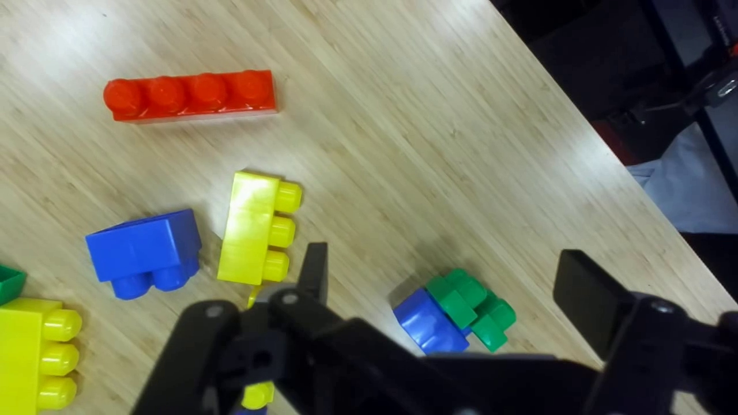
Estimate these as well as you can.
Tell me if the red four-stud brick at (189, 97) would slide into a 0.8in opening without touching the sides. Answer: nope
What's the straight distance from the yellow brick at (247, 227) over to the small green brick at (462, 302)? Give it in inches. Answer: 7.5in
Along its longest axis, how long is the red four-stud brick at (189, 97)? Give it in inches. Answer: 5.0in
